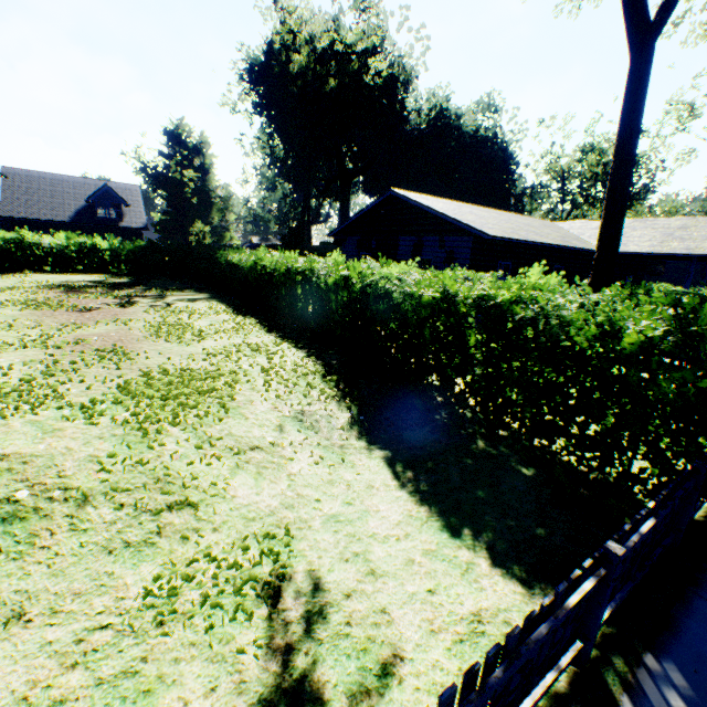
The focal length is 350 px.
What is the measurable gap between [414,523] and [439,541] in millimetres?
400

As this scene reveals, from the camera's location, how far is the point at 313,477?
5312mm

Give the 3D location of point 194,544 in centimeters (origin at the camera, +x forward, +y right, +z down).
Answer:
(409, -184, 221)

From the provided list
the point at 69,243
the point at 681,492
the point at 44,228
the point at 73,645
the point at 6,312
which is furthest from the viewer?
the point at 44,228

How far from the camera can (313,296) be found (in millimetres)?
11242

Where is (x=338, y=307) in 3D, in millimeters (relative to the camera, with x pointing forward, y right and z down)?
(10195, -430, -1322)

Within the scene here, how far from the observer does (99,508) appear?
4051 mm

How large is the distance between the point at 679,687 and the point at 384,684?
2499 mm

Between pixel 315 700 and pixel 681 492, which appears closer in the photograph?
pixel 315 700

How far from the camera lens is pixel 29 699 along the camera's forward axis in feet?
8.85

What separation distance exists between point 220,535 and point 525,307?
18.0 feet

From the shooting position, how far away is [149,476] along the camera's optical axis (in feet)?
14.8

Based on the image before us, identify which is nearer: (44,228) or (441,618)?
(441,618)

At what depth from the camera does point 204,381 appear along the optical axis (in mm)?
6785

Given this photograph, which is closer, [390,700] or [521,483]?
[390,700]

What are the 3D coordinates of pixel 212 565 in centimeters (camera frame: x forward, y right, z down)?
(394, -157, 236)

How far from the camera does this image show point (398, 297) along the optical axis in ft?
25.5

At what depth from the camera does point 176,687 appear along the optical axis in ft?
9.30

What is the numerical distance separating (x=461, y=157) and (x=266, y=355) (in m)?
53.6

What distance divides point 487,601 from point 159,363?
23.7ft

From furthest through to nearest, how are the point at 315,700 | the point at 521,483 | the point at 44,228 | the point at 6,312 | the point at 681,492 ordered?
the point at 44,228 → the point at 6,312 → the point at 521,483 → the point at 681,492 → the point at 315,700

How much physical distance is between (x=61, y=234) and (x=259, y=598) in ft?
98.7

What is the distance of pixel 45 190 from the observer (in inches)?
1257
